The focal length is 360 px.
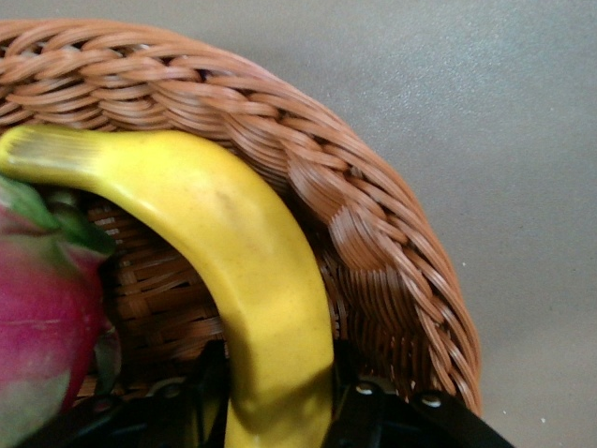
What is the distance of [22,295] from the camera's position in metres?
0.102

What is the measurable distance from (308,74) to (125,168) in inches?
3.62

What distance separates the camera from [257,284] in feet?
0.369

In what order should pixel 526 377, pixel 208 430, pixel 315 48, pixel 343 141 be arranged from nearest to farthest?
pixel 343 141 → pixel 208 430 → pixel 315 48 → pixel 526 377

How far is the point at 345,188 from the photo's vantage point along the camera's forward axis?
102 millimetres

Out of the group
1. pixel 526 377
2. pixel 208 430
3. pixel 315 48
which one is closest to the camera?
pixel 208 430

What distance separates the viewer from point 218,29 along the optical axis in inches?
6.22

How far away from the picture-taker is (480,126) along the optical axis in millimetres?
161

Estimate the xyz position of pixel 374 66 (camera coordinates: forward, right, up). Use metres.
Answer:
(0.159, 0.033, 0.069)

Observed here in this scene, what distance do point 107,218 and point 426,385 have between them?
137 millimetres

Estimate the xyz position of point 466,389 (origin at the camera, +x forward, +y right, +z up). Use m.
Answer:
(0.107, 0.050, -0.050)

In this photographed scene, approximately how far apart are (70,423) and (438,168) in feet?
0.538

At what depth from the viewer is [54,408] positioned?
0.109 metres

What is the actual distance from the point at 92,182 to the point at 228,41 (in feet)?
0.297

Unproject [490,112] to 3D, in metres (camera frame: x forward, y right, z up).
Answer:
(0.160, 0.086, 0.050)

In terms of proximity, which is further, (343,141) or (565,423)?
(565,423)

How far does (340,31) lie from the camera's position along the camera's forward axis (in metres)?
0.157

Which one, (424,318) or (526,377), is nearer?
(424,318)

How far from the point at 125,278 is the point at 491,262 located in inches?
6.68

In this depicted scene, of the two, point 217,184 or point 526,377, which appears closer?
point 217,184

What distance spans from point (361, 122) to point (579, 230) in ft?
0.376

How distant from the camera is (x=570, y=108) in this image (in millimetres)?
159

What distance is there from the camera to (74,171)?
10.6 cm
